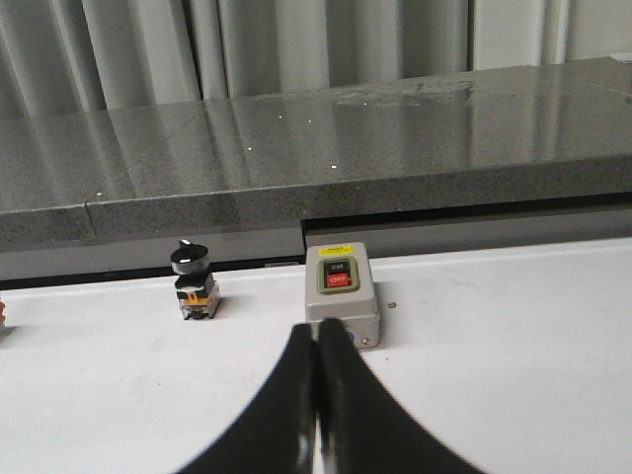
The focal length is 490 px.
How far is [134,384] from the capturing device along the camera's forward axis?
39.2cm

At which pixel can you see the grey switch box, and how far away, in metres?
(342,295), 0.386 metres

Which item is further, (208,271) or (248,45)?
(248,45)

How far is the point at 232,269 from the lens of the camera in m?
0.554

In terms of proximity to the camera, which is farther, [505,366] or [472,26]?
[472,26]

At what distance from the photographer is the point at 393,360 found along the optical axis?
38.3 cm

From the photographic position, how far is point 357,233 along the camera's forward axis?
20.97 inches

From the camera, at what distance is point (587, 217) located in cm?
51.4

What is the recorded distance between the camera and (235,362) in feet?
1.320

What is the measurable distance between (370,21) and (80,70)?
64.7 cm

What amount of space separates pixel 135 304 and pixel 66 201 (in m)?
0.138

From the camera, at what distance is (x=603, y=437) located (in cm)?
30.0

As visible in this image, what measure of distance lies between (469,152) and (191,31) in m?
0.750

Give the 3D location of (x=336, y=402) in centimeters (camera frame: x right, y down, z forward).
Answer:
(0.4, 2.9, 7.9)

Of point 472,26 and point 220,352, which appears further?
point 472,26

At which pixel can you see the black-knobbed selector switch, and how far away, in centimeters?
(194, 282), 44.5 centimeters

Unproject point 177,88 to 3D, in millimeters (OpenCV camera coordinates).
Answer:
(-300, -303, 1081)

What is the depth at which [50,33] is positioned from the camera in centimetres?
107.1

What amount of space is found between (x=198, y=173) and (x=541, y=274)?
0.387m
